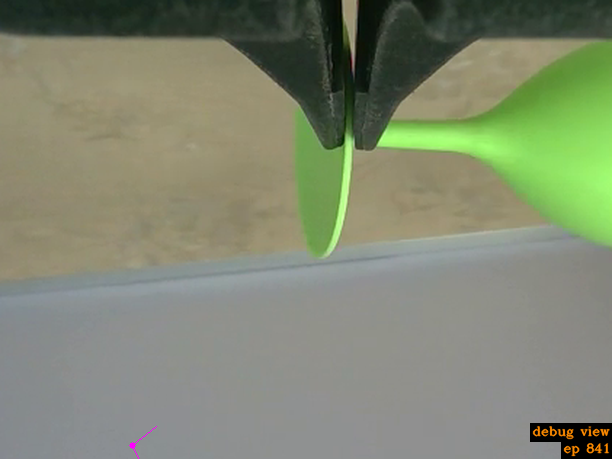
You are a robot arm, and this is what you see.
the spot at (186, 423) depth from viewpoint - 20.6in
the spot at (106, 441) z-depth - 20.2in
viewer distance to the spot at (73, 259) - 24.7in
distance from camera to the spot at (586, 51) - 6.7in
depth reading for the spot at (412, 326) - 23.6in
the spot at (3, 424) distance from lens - 20.9in
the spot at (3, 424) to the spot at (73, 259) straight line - 6.8in
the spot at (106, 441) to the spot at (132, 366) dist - 3.2in
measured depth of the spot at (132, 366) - 22.7in
